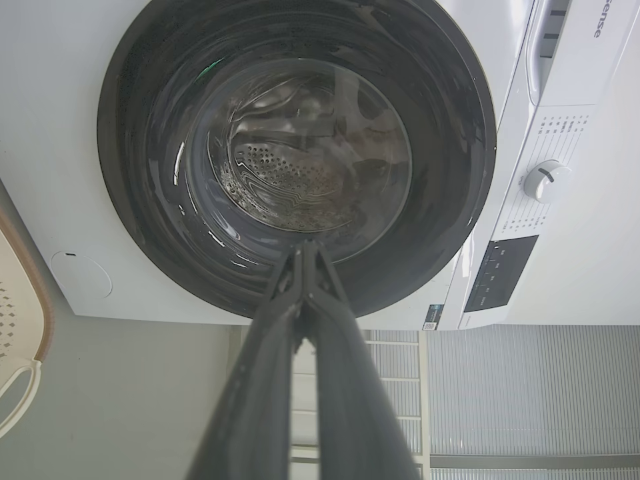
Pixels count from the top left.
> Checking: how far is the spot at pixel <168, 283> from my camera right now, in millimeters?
564 mm
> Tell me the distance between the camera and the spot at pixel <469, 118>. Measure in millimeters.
370 mm
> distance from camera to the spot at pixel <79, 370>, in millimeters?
683 mm
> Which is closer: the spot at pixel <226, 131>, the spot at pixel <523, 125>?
the spot at pixel <523, 125>
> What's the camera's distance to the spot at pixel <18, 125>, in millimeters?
416 mm
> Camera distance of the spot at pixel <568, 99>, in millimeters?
395 mm
